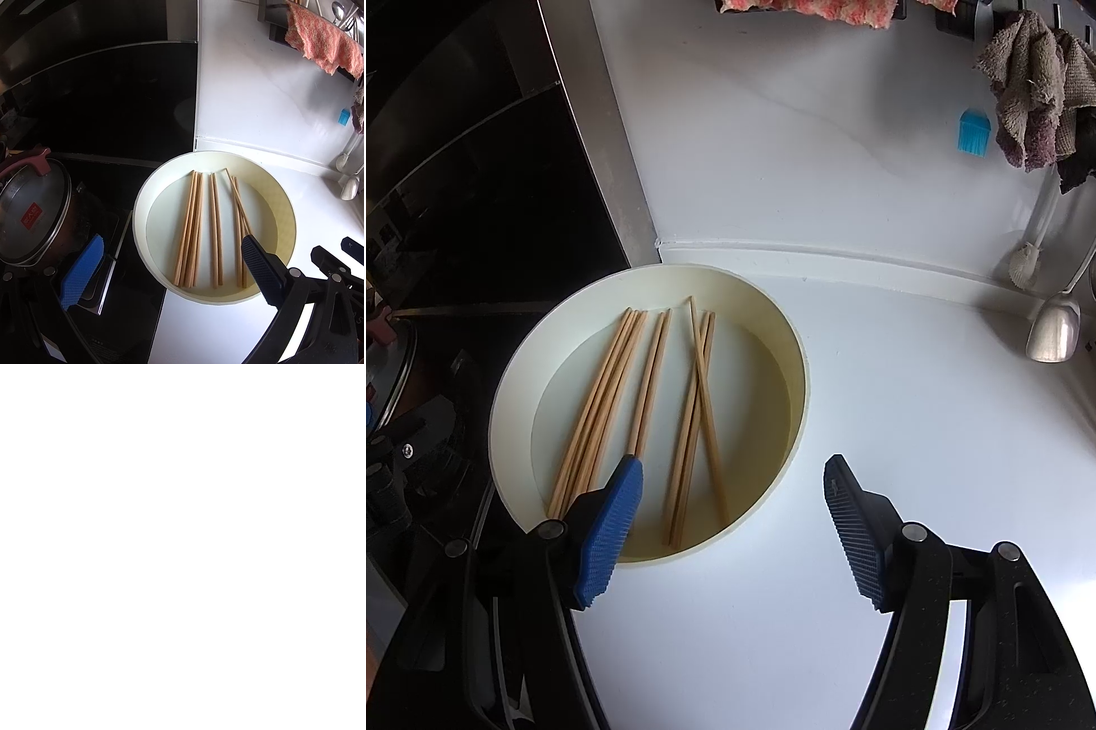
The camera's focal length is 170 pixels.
the chopsticks at (214,227) z distance from camera	29.8 cm
d(the cream bowl at (282,207), the surface at (89,55))	47.0 cm
range to the surface at (108,169)	42.0 cm
far object the lidded pot at (29,215) vs the cream bowl at (282,207)	The cream bowl
estimated 3D distance, the chopsticks at (214,227) to the lidded pot at (29,215)	29.3 cm
the surface at (89,55) depth estimate	22.0 cm
